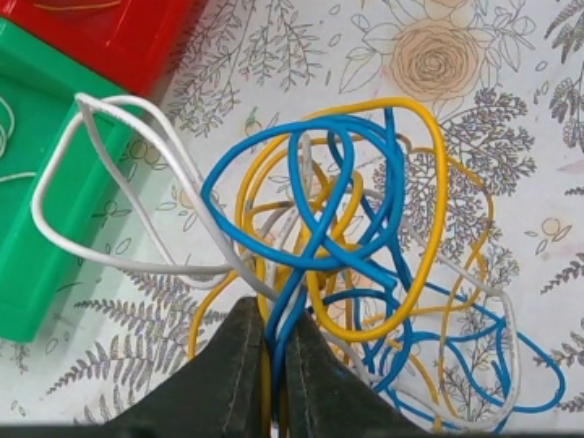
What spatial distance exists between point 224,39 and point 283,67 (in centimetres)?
3.4

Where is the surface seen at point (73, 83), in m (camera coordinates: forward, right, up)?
(0.269, -0.092, 0.057)

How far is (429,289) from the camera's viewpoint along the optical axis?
0.274 meters

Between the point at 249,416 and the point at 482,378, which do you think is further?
the point at 482,378

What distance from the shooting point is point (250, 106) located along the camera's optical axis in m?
0.307

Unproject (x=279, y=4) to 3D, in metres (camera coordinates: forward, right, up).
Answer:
(0.314, -0.006, 0.105)

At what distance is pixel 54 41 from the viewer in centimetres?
26.1

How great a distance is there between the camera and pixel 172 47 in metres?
0.295

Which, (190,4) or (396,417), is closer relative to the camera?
(396,417)

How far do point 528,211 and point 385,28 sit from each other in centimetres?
10.7

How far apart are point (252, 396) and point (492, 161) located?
0.210 metres

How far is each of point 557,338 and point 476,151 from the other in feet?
0.282

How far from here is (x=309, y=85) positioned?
0.995 ft

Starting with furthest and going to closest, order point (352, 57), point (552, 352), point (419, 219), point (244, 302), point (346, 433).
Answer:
point (352, 57) > point (419, 219) > point (552, 352) > point (244, 302) > point (346, 433)

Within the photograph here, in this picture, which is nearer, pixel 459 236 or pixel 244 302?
pixel 244 302

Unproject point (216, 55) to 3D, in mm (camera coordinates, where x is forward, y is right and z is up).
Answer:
(316, -37, 80)

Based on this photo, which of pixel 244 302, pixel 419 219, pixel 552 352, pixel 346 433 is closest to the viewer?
pixel 346 433

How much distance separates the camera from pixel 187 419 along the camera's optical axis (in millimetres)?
80

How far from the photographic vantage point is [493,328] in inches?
10.45

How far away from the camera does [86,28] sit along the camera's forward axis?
1.083 ft

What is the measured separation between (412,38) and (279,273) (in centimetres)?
19.5

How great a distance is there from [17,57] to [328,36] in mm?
139

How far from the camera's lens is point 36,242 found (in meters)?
0.272
